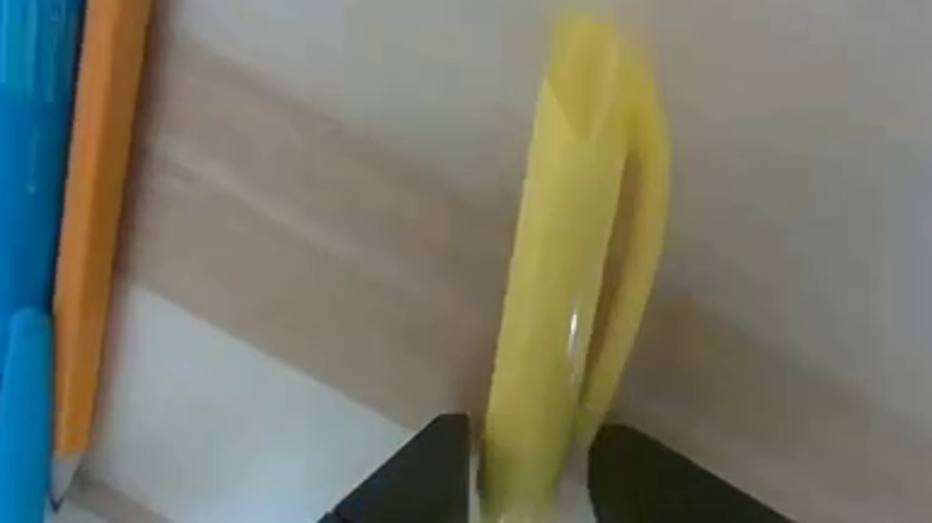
Q1. After rotating the image 180 degrees, would the orange pencil at (107, 18) be shown lower than the yellow marker at (565, 342)?
a. no
b. yes
A1. b

Q2. If this image were mirrored top-to-bottom, would the yellow marker at (565, 342) then be to the right or left of the orange pencil at (107, 18)?
a. right
b. left
A2. a

Q3. A lid slides in horizontally and hides the yellow marker at (565, 342) only after hiding the orange pencil at (107, 18). From which side of the image does it enter: left or right?
a. left
b. right
A3. a

